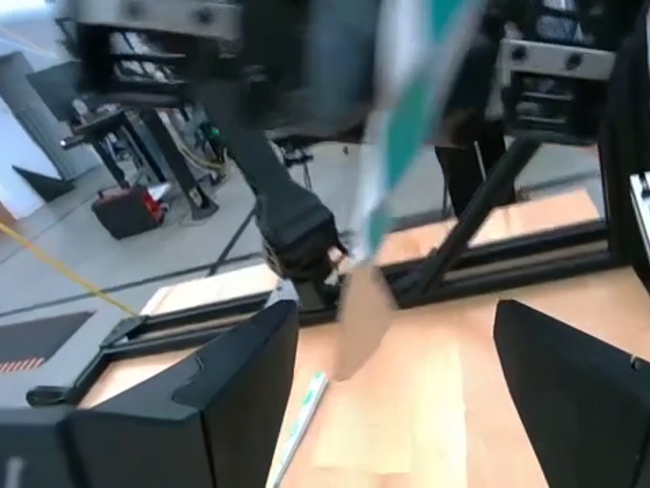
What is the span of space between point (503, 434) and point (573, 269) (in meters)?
0.21

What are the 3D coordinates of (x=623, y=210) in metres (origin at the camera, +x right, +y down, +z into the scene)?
(0.296, -0.033, 0.410)

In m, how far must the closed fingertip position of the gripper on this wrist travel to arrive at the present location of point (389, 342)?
0.42

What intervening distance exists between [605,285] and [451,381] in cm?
19.6

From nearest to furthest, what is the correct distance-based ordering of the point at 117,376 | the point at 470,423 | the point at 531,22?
the point at 531,22 → the point at 470,423 → the point at 117,376

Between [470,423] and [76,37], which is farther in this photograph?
[470,423]

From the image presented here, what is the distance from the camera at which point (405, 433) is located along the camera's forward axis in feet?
1.30

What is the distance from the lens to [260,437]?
0.261ft

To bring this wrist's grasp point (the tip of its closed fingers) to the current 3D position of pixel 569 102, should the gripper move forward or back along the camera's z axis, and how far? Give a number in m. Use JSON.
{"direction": "forward", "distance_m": 0.046}

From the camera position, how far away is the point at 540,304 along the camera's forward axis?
0.46m

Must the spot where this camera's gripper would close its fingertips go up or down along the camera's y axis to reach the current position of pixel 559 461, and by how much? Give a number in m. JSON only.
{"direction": "down", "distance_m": 0.021}

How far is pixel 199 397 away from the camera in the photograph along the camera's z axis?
2.42 inches

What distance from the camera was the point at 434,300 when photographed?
530mm

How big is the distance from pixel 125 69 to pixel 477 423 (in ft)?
1.21

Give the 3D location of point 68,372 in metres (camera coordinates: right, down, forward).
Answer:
(-1.521, 0.764, 2.729)

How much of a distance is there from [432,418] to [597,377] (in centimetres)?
36.3

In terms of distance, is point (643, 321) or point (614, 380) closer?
point (614, 380)

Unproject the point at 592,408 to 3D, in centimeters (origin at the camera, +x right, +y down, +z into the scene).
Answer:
(4.4, 2.7, 6.8)

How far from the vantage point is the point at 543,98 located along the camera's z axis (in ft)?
0.51

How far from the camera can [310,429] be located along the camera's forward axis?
17.72 inches

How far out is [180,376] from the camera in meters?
0.07

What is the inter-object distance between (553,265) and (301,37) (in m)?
0.45

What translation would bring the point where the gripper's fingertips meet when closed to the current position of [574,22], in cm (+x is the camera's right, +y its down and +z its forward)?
(6.6, -9.6, 3.5)

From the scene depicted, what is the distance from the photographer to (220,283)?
32.72 inches

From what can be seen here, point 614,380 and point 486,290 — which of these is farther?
point 486,290

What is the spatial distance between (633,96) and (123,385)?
71.6 cm

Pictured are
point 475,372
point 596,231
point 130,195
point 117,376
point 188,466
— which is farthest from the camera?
point 130,195
